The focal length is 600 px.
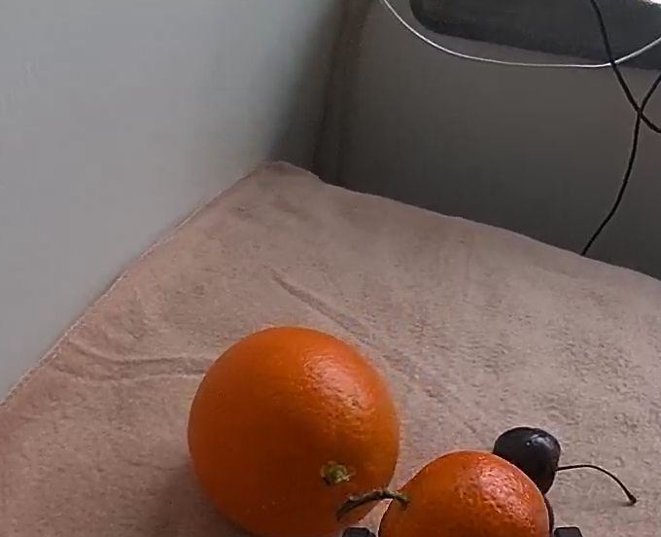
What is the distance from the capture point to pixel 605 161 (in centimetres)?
47.2

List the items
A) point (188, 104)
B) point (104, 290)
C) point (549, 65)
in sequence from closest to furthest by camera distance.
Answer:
point (104, 290) < point (188, 104) < point (549, 65)

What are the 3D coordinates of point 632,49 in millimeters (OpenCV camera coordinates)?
(233, -193, 427)

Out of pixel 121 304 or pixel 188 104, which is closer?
pixel 121 304

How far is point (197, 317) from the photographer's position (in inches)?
10.52

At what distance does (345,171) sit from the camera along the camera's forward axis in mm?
564

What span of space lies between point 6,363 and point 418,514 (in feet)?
0.55

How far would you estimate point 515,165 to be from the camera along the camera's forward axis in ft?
1.65

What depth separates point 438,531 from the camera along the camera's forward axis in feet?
0.32

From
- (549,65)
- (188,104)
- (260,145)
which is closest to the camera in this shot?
(188,104)

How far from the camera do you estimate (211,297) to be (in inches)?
11.11

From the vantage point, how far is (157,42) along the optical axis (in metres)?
0.24

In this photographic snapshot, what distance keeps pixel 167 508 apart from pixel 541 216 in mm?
429

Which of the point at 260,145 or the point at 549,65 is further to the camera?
the point at 549,65

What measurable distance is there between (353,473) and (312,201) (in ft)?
0.83

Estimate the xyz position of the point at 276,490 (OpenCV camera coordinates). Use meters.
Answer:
(-0.015, 0.056, 0.147)

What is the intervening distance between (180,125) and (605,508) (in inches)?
10.35

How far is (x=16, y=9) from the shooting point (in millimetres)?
154

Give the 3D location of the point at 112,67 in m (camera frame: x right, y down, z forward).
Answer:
(-0.089, -0.082, 0.219)

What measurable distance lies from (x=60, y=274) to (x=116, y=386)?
1.99 inches

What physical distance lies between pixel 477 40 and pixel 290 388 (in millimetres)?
410

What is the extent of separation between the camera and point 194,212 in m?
0.34
